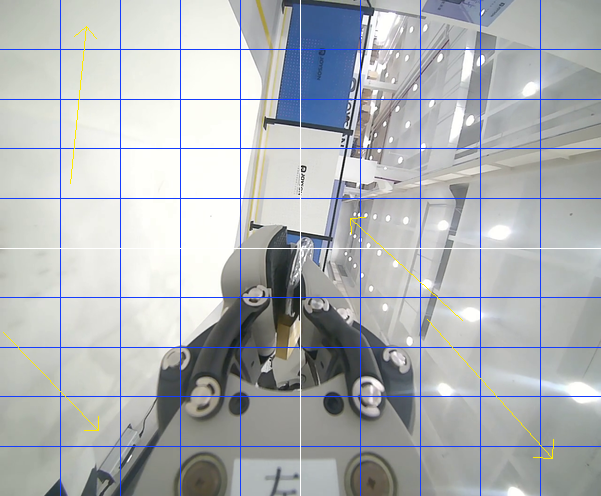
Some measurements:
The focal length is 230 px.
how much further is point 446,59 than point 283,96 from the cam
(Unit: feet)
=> 6.6 ft
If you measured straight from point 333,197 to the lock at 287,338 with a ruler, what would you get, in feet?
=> 10.0 ft
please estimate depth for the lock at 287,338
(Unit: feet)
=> 0.4 ft
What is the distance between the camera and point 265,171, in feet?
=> 9.4 ft
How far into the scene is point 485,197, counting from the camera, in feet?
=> 13.4 ft
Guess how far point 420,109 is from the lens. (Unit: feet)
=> 17.6 ft
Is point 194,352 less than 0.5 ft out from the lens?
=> Yes
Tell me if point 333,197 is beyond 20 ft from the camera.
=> No
